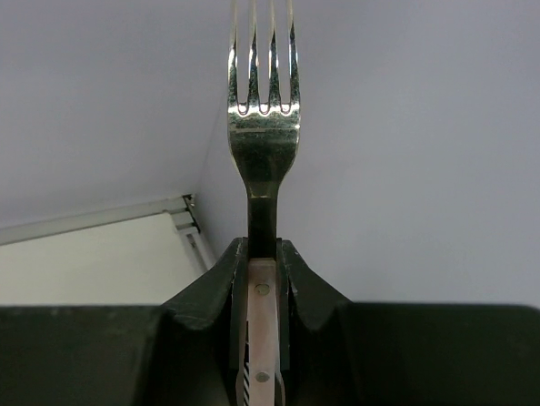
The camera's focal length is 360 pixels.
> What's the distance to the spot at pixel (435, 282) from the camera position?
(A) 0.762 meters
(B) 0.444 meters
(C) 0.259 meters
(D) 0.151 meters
(C)
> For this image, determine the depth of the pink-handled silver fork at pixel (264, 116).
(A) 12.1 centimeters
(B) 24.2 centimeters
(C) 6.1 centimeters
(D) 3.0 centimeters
(A)
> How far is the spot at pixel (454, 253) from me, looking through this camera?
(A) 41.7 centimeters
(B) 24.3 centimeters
(B)
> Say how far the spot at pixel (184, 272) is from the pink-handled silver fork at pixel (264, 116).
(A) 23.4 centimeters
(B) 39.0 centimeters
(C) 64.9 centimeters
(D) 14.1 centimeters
(B)
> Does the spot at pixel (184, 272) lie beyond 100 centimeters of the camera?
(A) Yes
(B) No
(B)
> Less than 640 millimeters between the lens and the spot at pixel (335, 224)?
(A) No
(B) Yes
(B)
